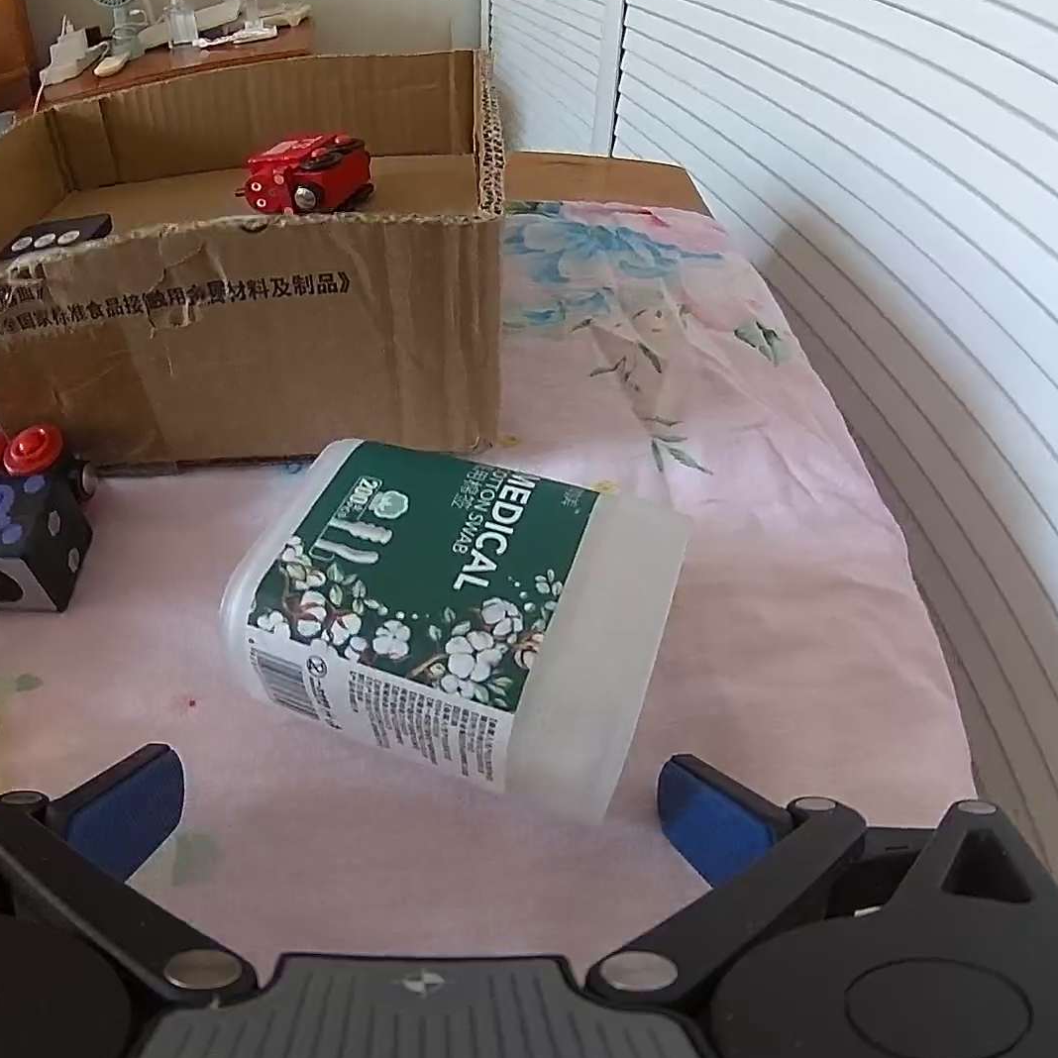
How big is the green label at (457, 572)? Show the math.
Actual size ≈ 5.4 cm
Endpoints: (303, 520), (557, 606)
Size in the image = √((557 - 303)² + (606 - 520)²) = 268 px
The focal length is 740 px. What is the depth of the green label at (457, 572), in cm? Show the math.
Distance = focal length × actual size / size in the image = 740 × 5.4 / 268 = 14.9 cm
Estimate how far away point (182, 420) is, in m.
0.201
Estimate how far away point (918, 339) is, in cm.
31.2
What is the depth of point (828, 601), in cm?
17.3
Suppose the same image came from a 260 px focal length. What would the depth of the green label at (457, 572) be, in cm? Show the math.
Distance = focal length × actual size / size in the image = 260 × 5.4 / 268 = 5.2 cm
